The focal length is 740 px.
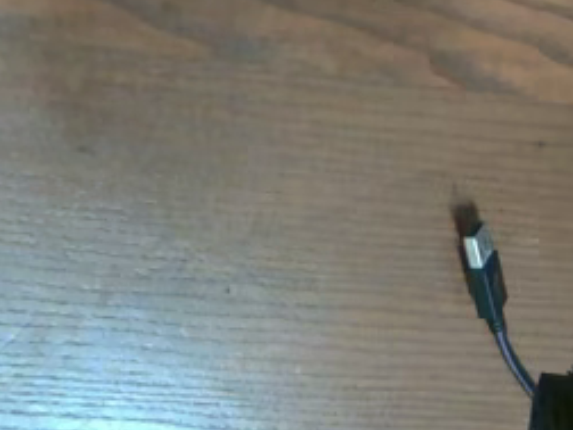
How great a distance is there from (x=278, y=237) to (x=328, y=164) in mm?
31

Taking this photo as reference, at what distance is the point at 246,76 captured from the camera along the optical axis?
24.8 cm

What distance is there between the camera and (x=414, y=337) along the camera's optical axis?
276 millimetres

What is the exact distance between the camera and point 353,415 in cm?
27.3

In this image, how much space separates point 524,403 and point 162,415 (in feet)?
0.448

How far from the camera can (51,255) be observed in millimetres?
239

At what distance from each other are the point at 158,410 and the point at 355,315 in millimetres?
76

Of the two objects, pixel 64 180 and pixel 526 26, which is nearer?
pixel 64 180

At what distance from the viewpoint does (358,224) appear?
264 mm

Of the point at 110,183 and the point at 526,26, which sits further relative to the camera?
the point at 526,26

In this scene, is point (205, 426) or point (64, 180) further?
point (205, 426)

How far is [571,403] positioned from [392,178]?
16.9 cm

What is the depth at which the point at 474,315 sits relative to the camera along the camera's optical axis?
28.1 cm

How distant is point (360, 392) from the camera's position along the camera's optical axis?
0.894 feet

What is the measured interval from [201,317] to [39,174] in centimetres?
7.2

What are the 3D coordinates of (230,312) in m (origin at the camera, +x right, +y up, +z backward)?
(-0.019, -0.033, -0.256)

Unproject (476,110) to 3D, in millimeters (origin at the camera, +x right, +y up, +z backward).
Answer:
(69, 39, -271)

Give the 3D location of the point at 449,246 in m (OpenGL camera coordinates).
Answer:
(0.059, -0.011, -0.275)

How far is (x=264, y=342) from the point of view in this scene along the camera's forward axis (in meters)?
0.261

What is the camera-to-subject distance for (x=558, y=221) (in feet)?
0.936

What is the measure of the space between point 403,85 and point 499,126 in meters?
0.041
